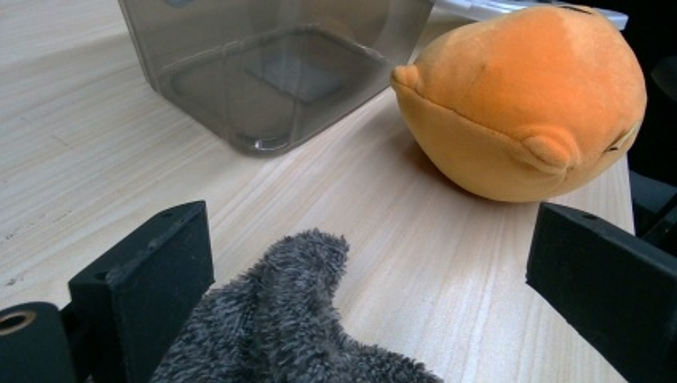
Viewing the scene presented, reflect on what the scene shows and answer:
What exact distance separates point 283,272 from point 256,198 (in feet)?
0.249

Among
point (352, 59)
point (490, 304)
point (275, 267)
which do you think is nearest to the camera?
point (275, 267)

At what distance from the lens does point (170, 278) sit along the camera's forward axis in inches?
2.79

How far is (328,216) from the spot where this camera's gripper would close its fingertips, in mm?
86

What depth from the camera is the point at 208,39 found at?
17.1cm

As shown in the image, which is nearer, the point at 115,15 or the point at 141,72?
the point at 141,72

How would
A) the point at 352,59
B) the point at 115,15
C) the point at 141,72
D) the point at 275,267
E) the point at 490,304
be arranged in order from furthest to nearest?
1. the point at 115,15
2. the point at 141,72
3. the point at 352,59
4. the point at 490,304
5. the point at 275,267

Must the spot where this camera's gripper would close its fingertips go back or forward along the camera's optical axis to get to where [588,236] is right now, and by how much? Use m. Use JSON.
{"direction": "back", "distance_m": 0.039}

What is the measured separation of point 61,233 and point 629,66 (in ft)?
0.982

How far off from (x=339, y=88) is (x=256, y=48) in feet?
0.247

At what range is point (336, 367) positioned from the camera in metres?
0.104

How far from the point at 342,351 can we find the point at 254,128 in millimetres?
135

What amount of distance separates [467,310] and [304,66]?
0.149m

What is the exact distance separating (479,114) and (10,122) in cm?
26.6

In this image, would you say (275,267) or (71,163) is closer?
(275,267)

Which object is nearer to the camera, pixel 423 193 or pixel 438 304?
pixel 438 304

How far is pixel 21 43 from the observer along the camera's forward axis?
0.254 m

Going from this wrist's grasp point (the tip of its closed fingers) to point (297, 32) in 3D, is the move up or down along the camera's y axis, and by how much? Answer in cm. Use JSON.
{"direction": "up", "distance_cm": 8.1}

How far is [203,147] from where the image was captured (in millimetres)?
217

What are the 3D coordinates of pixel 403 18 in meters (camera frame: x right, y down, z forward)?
(0.045, -0.121, 0.241)

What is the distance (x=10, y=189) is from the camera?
0.173 meters

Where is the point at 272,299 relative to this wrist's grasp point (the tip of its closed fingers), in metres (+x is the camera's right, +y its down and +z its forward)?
(-0.033, 0.031, 0.009)

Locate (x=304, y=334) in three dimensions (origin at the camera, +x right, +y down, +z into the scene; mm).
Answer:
(-11, 45, 108)

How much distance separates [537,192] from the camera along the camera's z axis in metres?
0.193

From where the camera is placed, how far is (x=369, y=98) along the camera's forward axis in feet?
0.929

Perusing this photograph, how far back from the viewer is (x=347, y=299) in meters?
0.166

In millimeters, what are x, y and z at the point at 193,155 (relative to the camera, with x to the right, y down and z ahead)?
(-88, -22, 210)
